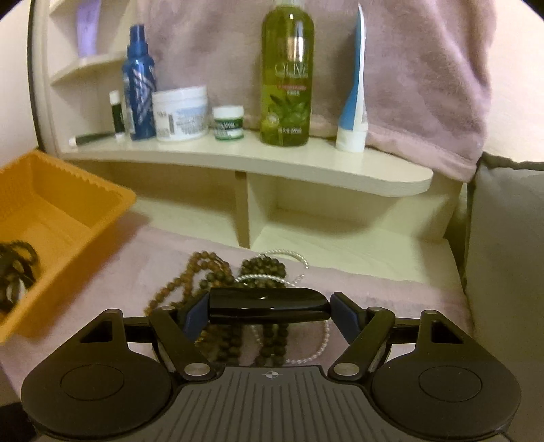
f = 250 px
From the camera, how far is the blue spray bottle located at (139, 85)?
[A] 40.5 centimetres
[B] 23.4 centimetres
B
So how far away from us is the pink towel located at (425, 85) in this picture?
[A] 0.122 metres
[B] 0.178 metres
B
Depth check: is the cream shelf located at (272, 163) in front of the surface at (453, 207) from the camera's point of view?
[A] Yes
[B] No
A
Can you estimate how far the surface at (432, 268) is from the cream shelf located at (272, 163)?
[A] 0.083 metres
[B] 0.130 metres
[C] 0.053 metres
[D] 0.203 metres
D
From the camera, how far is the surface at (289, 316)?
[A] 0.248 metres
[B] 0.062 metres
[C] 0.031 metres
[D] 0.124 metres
D
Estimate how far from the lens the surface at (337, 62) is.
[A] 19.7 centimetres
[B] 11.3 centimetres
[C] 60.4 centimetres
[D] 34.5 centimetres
A
